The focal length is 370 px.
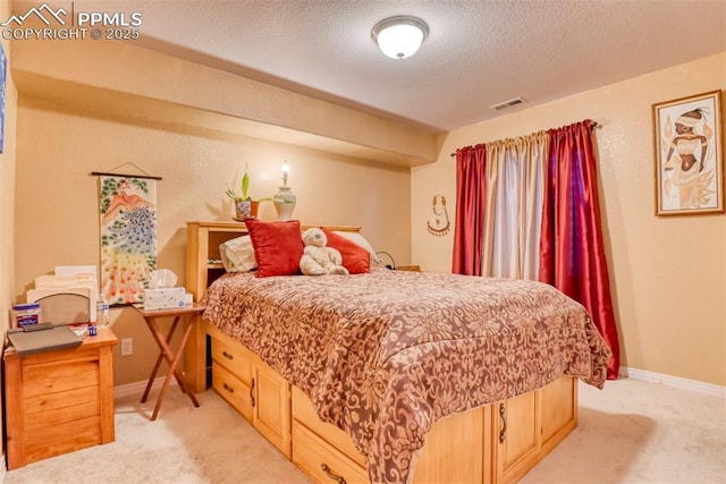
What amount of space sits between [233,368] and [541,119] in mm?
3320

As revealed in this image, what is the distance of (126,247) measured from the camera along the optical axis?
8.63 feet

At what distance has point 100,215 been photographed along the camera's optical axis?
253cm

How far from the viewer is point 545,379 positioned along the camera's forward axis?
5.50ft

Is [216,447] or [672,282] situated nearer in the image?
[216,447]

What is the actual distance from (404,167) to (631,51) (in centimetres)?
249

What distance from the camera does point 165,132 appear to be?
2.81m

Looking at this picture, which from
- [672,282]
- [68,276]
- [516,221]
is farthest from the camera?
[516,221]

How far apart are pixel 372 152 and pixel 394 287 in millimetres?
2246

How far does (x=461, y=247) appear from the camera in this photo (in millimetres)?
3936

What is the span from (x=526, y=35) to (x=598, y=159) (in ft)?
4.51

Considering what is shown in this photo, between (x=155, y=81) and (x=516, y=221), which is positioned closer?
(x=155, y=81)

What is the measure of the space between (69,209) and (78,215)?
0.21ft

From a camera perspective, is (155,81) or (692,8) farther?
(155,81)

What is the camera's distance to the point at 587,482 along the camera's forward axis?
1.60m

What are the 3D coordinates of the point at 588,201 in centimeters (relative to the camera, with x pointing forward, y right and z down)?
(302, 184, -33)

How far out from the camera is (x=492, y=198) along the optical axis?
12.2ft

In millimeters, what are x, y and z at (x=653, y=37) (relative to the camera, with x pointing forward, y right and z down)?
(2291, 1804, -1266)

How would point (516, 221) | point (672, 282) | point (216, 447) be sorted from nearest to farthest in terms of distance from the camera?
point (216, 447), point (672, 282), point (516, 221)

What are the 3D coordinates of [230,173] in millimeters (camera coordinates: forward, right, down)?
(3168, -1133, -584)

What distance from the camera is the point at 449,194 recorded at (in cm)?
420

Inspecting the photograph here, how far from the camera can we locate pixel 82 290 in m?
2.15

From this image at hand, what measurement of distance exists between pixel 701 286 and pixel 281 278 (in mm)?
2911
